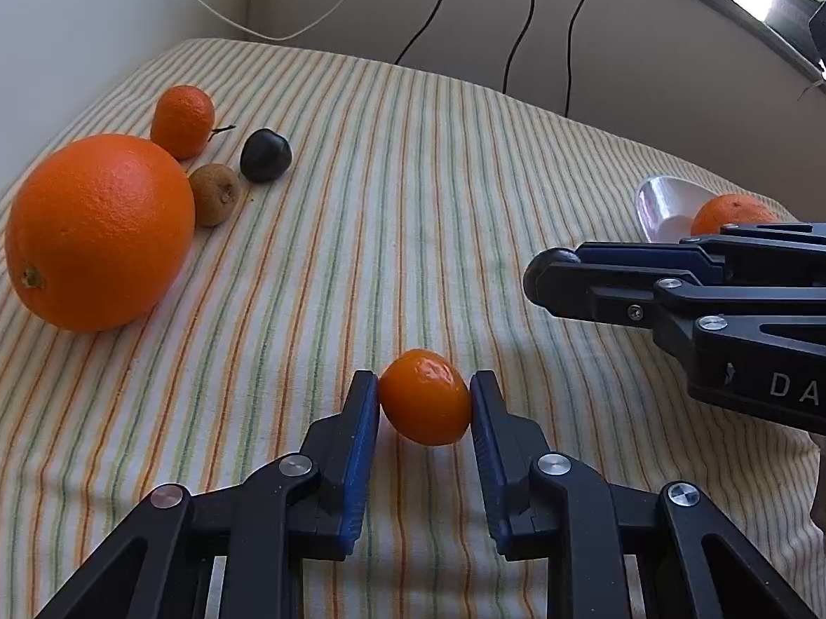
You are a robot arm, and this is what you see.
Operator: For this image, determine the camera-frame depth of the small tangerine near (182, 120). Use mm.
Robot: It's roughly 177 mm from the lens.
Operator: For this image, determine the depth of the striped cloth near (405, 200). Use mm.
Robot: It's roughly 213 mm from the lens.
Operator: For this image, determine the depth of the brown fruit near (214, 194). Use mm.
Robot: It's roughly 161 mm from the lens.
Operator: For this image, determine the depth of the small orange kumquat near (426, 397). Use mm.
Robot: It's roughly 113 mm from the lens.
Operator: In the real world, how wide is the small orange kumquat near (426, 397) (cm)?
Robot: roughly 2.9 cm
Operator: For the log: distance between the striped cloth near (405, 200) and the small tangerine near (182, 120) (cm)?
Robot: About 12.0 cm.
